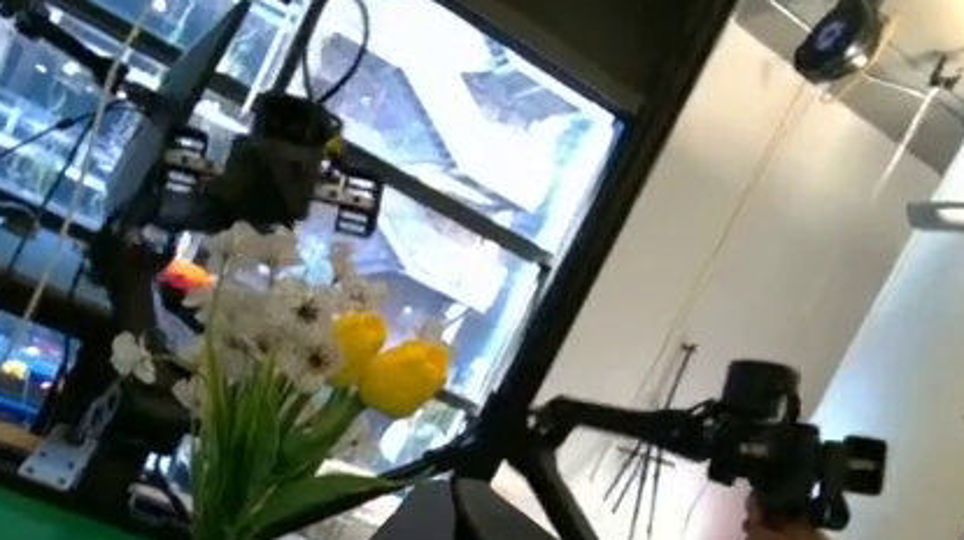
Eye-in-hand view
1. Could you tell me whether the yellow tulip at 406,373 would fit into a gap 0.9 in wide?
No
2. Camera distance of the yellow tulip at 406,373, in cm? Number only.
38.9
